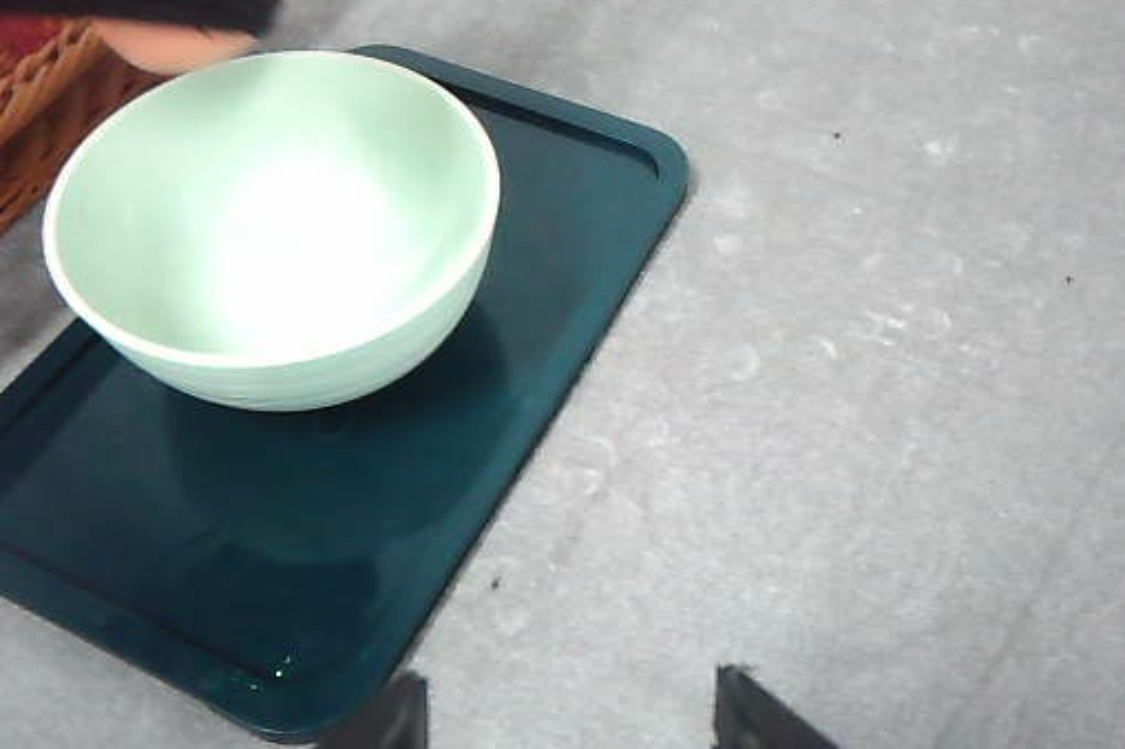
the green bowl at 270,233 how wide
I need it in mm. Answer in a sentence.

Edge to edge, the green bowl at 270,233 spans 126 mm.

Give me the direct distance from the tray at 266,560 to the green bowl at 270,233. I need it in mm. Answer in a sentence.

Between the tray at 266,560 and the green bowl at 270,233, the distance is 121 mm.

The tray at 266,560 or the green bowl at 270,233: which one is farther away from the camera? Answer in a sentence.

Between the tray at 266,560 and the green bowl at 270,233, the greater distance from the camera belongs to the green bowl.

